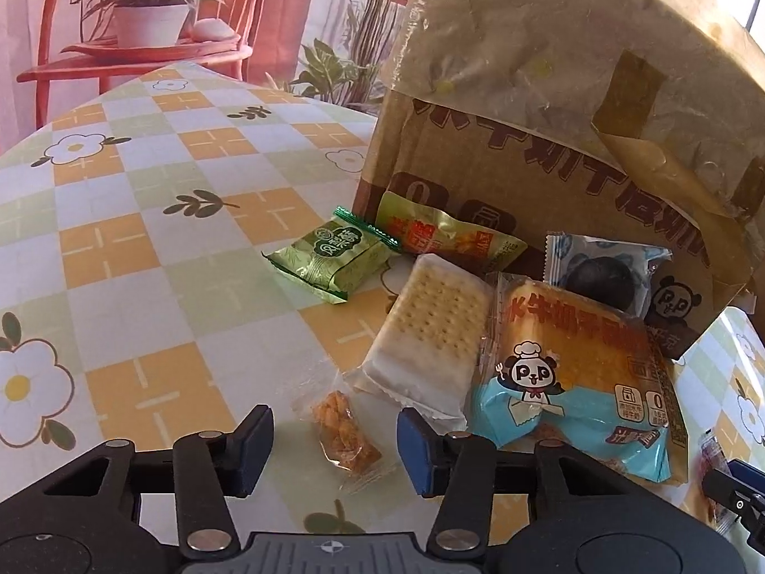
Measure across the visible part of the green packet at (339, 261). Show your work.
Physical span ≈ 4.2 cm
Opposite edges: (313, 229), (360, 286)
Span in the image = √((360 − 313)² + (286 − 229)²) = 74 px
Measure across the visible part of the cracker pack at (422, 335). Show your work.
Physical span ≈ 4.9 cm
Opposite edges: (386, 317), (477, 364)
Span in the image = √((477 − 386)² + (364 − 317)²) = 102 px
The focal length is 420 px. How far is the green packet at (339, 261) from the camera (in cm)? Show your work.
Distance from the camera = focal length × physical span ÷ span in the image = 420 × 4.2 ÷ 74 = 23.8 cm
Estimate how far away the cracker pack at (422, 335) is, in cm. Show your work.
Distance from the camera = focal length × physical span ÷ span in the image = 420 × 4.9 ÷ 102 = 20.2 cm
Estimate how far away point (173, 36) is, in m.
0.610
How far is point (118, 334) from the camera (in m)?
0.184
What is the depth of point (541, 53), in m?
0.161
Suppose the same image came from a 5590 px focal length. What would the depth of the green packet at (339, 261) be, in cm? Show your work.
Distance from the camera = focal length × physical span ÷ span in the image = 5590 × 4.2 ÷ 74 = 317.3 cm
